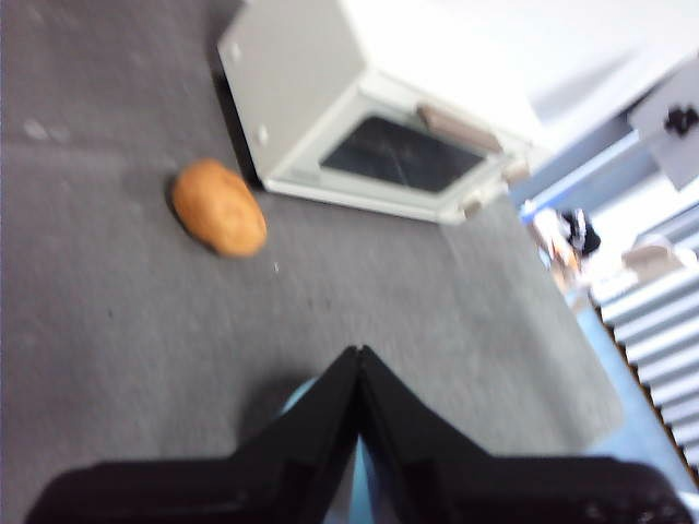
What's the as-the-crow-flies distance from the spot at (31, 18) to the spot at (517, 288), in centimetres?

74.1cm

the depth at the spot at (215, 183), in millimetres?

431mm

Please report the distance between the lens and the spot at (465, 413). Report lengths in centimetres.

57.6cm

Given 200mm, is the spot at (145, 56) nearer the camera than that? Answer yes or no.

No

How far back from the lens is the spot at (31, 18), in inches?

17.7in

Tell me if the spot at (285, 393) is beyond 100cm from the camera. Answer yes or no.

No

